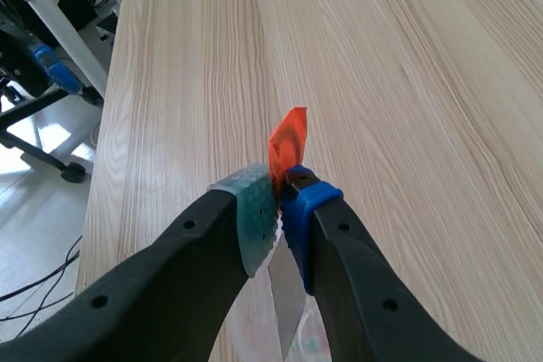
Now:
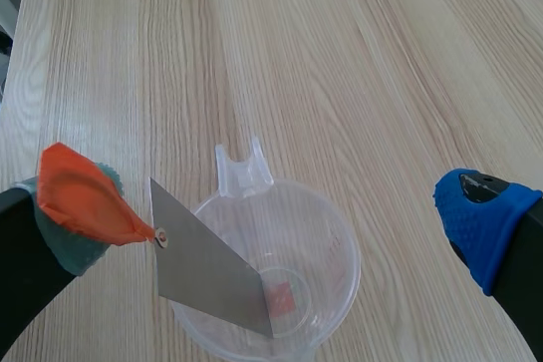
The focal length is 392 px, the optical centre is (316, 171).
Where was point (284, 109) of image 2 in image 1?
[334, 150]
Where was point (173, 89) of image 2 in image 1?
[234, 137]
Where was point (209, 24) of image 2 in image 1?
[264, 75]
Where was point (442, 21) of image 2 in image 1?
[486, 53]
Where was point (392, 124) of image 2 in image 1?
[438, 159]
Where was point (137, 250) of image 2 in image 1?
hidden
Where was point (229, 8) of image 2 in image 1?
[281, 59]
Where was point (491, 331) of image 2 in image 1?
out of view
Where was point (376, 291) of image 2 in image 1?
hidden
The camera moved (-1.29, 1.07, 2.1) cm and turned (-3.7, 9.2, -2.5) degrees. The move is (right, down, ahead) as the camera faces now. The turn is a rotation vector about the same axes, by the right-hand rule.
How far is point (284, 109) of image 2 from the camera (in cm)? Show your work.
Match in image 1: (334, 150)
Lens distortion: small
With the camera's turn undone = (334, 150) rotated by (3.7, -9.2, 2.5) degrees = (272, 124)
Parallax in y = 124 - 109 = 15 px
Pixels from centre = 124 - 171 = -47 px
Depth = (focal length × move down - pixels from centre × move ahead) / parallax = (392 × 1.07 - (-47) × 2.1) / 15 = (419.44 - (-98.7)) / 15 = 518.14 / 15 = 34.5 cm
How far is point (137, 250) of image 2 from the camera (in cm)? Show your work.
Match in image 1: hidden, so can't triangulate
Depth ≈ 28.2 cm
